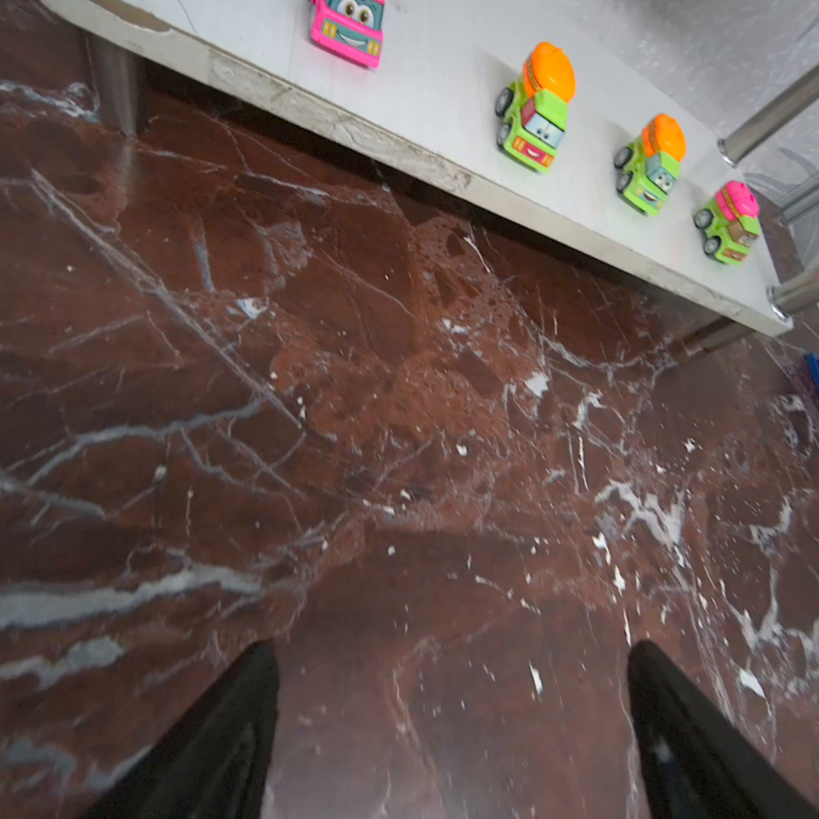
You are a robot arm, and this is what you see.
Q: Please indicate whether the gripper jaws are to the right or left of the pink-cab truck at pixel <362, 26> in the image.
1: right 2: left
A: 1
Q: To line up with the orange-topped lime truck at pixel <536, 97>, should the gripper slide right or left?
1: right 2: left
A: 1
